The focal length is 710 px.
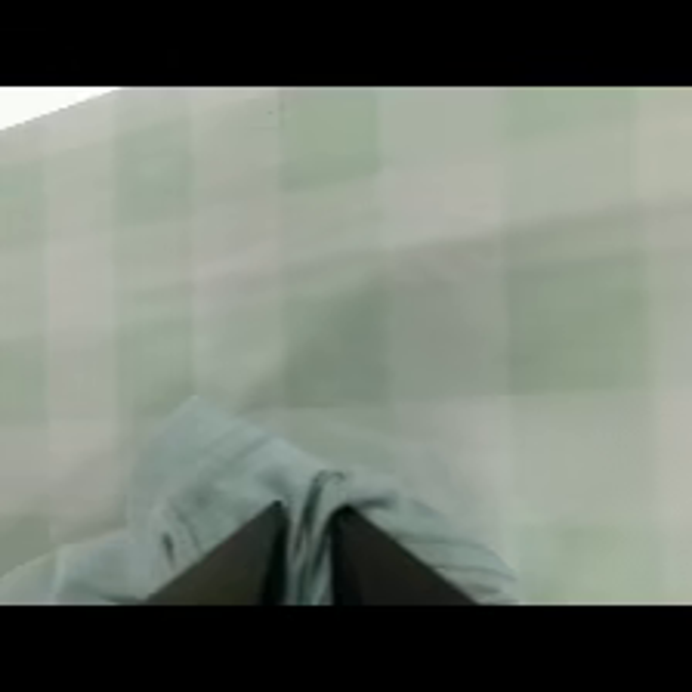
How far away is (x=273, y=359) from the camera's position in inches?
10.09

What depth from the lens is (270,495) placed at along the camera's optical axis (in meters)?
0.246

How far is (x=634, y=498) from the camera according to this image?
0.647ft

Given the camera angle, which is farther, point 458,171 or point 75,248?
point 75,248

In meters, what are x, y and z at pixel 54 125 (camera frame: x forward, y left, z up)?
(0.315, 0.109, 0.116)

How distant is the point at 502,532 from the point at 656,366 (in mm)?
65

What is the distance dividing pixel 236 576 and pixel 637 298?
0.139 metres

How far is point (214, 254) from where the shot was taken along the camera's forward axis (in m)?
0.271

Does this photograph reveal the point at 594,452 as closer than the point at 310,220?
Yes

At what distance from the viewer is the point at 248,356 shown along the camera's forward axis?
0.261 metres

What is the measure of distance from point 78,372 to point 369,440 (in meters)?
0.135

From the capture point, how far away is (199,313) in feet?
0.895

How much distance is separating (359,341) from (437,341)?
0.027m

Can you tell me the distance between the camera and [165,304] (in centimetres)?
28.1

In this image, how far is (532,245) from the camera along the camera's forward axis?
217 millimetres

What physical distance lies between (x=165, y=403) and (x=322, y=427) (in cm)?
6.9

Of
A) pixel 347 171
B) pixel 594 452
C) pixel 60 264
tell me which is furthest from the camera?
pixel 60 264

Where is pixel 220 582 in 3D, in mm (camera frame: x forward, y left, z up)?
(140, 16, -39)

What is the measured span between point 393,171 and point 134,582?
0.179 metres

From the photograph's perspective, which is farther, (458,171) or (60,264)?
(60,264)

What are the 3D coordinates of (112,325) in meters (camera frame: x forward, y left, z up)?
(0.293, 0.078, 0.025)

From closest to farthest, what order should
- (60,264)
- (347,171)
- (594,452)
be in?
(594,452)
(347,171)
(60,264)

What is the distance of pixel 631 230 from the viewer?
8.08 inches
